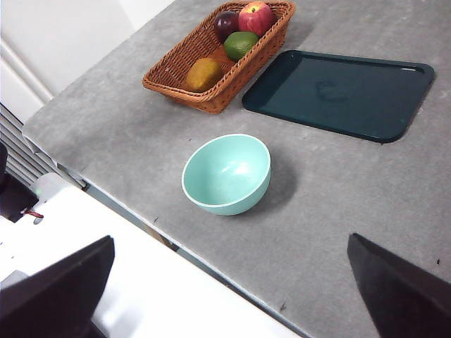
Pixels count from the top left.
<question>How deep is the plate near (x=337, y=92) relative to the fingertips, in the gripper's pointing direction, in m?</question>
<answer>0.407</answer>
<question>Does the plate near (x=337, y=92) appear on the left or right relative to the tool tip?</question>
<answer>right</answer>
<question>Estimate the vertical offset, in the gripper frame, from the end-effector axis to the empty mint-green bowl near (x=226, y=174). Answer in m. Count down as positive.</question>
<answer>0.105</answer>
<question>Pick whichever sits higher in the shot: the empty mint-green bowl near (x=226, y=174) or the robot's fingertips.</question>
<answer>the empty mint-green bowl near (x=226, y=174)</answer>
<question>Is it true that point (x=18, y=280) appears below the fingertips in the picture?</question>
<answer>yes</answer>
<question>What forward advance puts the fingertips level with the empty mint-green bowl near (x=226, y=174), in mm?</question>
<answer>325</answer>
